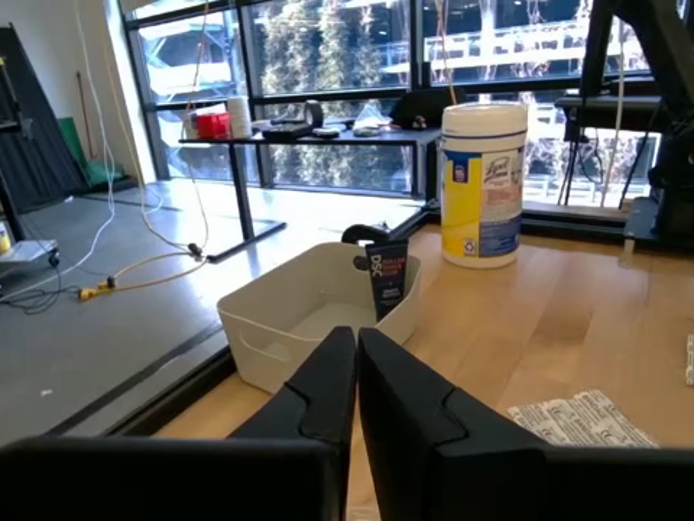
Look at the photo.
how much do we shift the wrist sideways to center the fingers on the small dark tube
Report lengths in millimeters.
right: 69 mm
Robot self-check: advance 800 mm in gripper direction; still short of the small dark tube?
no
